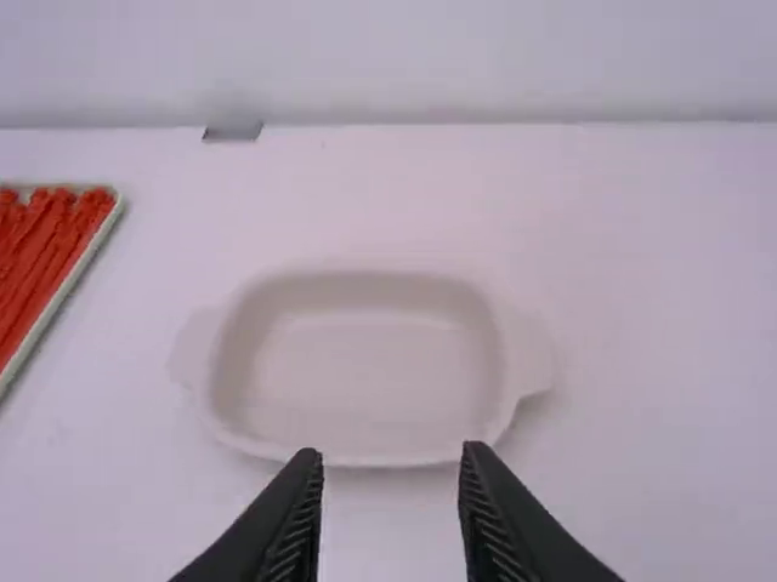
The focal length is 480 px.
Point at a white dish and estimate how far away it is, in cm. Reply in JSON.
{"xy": [376, 364], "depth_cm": 33.5}
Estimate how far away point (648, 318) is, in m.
0.35
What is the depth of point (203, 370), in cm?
29.4
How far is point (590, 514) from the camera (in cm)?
26.6
